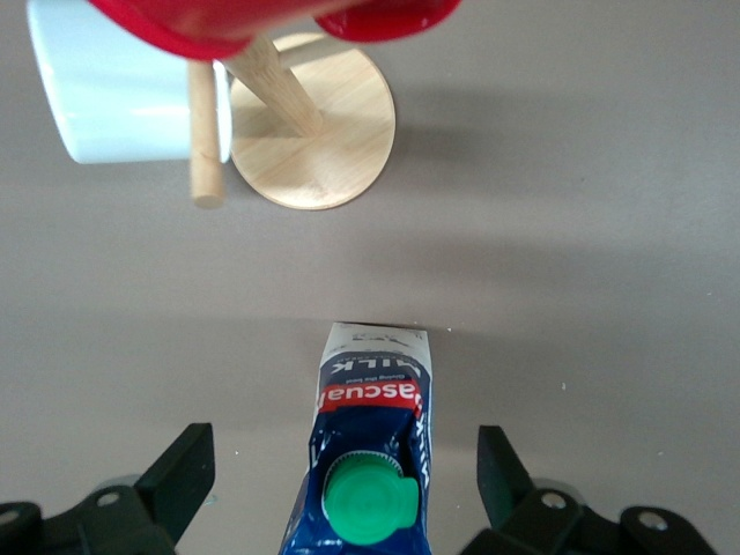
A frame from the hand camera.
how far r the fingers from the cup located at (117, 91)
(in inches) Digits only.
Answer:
7
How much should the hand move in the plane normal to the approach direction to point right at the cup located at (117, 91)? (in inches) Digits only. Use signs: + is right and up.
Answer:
[-4, 5]
